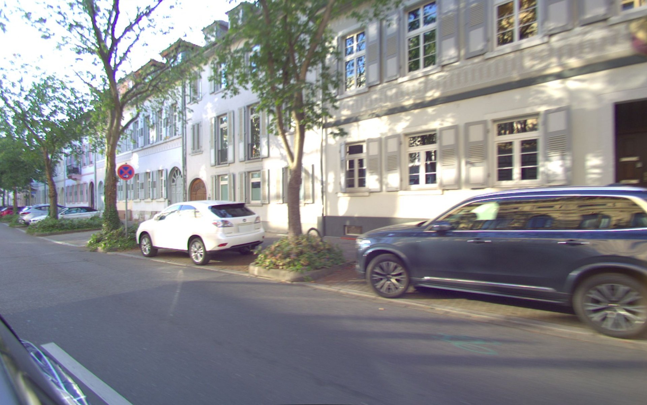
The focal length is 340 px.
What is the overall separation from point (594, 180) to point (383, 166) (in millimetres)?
5429

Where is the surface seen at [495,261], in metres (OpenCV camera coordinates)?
(2.45, 0.80, 4.66)

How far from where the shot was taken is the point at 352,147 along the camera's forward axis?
40.3ft

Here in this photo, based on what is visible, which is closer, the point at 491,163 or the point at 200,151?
the point at 491,163

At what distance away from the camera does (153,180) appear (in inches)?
942

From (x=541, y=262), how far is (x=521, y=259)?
0.25 m

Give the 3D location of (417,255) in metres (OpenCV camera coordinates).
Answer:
(1.57, 0.83, 5.34)

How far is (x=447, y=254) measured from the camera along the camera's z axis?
5.03 m

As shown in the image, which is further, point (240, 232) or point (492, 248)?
point (240, 232)

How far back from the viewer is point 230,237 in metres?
8.86

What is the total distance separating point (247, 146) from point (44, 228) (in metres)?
12.8

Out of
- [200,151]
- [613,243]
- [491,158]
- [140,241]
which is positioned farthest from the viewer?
[200,151]

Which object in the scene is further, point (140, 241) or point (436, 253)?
point (140, 241)

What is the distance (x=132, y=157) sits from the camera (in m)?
27.0

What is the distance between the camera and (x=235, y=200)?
1699 centimetres

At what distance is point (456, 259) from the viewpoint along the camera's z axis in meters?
4.92

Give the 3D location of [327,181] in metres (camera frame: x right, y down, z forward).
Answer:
(0.35, -0.73, 12.79)

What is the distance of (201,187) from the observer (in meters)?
19.7

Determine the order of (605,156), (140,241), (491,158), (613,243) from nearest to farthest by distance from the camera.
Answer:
(613,243) → (605,156) → (491,158) → (140,241)

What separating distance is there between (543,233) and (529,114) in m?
5.17

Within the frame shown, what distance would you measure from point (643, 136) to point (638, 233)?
6578 mm

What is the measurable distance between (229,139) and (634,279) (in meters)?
16.1

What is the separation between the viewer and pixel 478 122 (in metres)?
9.12
